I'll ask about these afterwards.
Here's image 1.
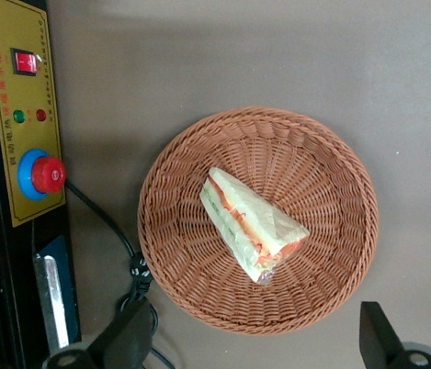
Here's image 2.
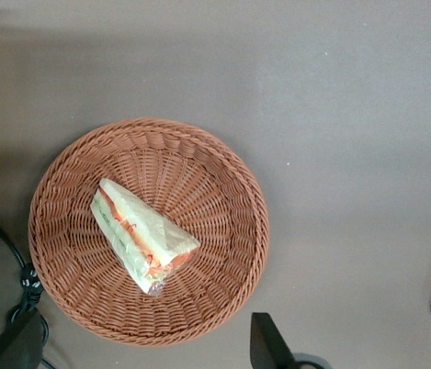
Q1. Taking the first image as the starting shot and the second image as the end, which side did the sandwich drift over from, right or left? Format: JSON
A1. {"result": "right"}

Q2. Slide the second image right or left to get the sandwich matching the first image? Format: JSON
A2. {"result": "right"}

